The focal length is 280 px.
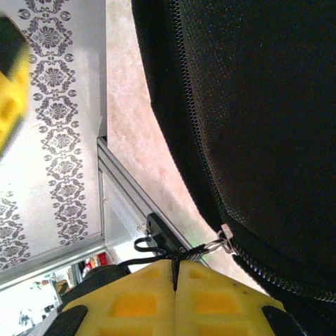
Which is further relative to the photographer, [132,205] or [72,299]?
[132,205]

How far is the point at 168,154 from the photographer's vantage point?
34.1 centimetres

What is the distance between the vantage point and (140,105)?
1.213ft

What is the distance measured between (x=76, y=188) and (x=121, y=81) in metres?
0.28

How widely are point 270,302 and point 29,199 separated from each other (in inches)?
22.22

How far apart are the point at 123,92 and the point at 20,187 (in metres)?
0.28

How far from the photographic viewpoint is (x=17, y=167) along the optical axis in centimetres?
49.5

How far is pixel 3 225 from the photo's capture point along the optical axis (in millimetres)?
541

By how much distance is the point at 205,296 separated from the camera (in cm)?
7.0

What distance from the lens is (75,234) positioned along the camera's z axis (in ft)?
2.17

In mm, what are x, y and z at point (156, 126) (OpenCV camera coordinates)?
(-14, -52, 348)

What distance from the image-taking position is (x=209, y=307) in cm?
7.1

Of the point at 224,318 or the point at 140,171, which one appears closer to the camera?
the point at 224,318

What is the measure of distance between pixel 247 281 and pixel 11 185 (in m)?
0.44

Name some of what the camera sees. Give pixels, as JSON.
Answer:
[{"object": "black zipper pull cord", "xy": [192, 252]}, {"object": "metal zipper slider", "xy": [225, 241]}, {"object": "bag", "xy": [285, 105]}]

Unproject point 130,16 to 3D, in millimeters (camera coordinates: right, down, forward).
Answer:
(-46, -185, 336)

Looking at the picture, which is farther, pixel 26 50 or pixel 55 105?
pixel 55 105

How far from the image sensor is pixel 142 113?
371 millimetres
